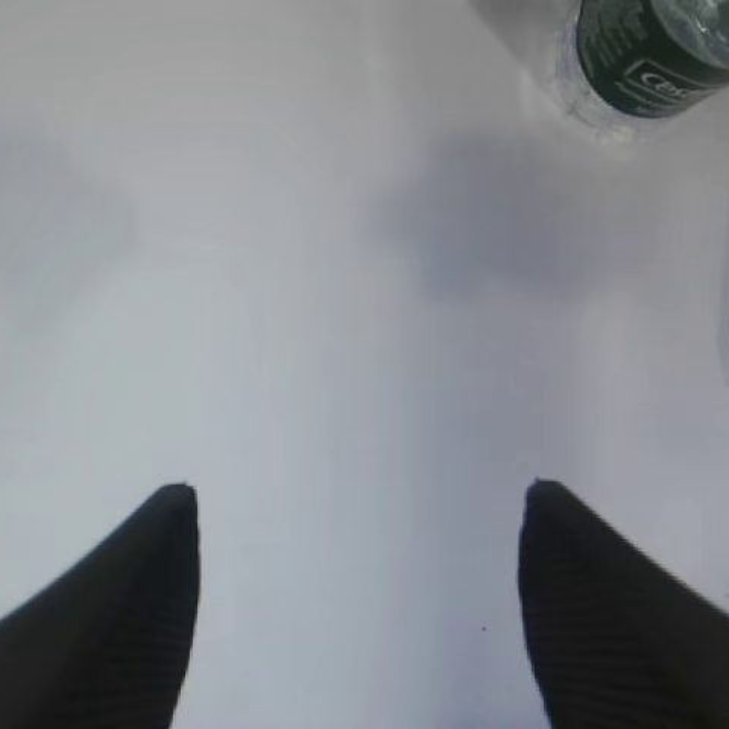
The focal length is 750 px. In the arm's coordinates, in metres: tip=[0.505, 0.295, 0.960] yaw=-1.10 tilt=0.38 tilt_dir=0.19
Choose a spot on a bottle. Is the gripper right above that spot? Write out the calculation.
Bottle: pixel (665, 63)
Where the gripper would land: (303, 417)
Error right in the picture ≈ 0.116 m
Error up in the picture ≈ 0.125 m
Picture right, in the arm's axes = (cos(yaw), sin(yaw)) = (cos(-1.10), sin(-1.10)) = (0.454, -0.891)
Picture up, in the arm's axes = (-sin(yaw), cos(yaw)) = (0.891, 0.454)
Move = error right × picture right + error up × picture up = 0.116 × (0.454, -0.891) + 0.125 × (0.891, 0.454) = (0.164, -0.047) m
Target = tip + move = (0.505, 0.295) + (0.164, -0.047) = (0.669, 0.248) m
Length of the move = √(0.164² + (-0.047)²) = 0.171 m
Lined up (within 0.02 m)? 0.171 ≥ 0.02, so no
